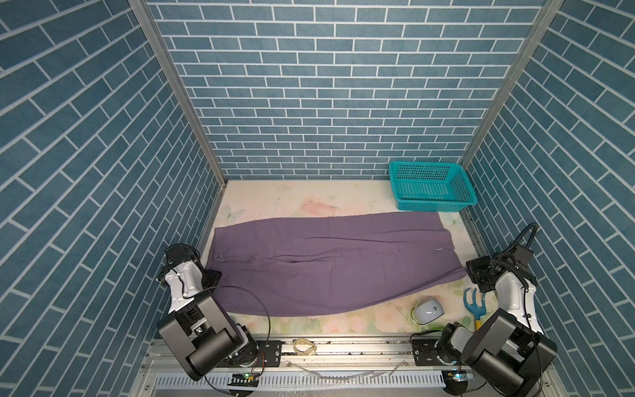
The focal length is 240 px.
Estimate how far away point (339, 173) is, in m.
1.247
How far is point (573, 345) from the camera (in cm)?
66.5
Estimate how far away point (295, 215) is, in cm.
110.1
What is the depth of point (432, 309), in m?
0.750
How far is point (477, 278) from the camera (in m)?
0.752
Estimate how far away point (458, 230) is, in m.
1.057
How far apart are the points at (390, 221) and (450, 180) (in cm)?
39.3
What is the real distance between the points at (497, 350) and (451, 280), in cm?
42.9
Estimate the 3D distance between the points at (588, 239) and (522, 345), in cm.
40.5
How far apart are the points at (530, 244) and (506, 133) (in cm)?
43.0
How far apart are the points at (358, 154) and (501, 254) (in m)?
0.693
